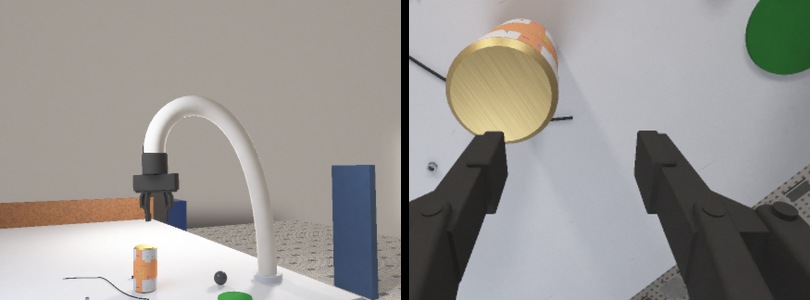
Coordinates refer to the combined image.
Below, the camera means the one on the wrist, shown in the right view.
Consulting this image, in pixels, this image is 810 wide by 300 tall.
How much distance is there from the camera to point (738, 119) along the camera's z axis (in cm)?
34.2

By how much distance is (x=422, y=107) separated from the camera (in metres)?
0.276

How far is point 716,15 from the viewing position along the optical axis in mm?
284

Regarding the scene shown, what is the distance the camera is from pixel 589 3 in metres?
0.258

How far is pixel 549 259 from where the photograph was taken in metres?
0.398

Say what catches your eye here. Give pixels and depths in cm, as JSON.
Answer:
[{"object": "can", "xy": [505, 82], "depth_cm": 16.1}, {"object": "nut", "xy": [432, 169], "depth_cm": 30.9}, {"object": "coaster", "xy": [795, 24], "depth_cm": 29.7}]

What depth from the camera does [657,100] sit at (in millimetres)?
316

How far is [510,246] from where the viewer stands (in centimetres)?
37.9

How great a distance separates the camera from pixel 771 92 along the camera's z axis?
1.090ft
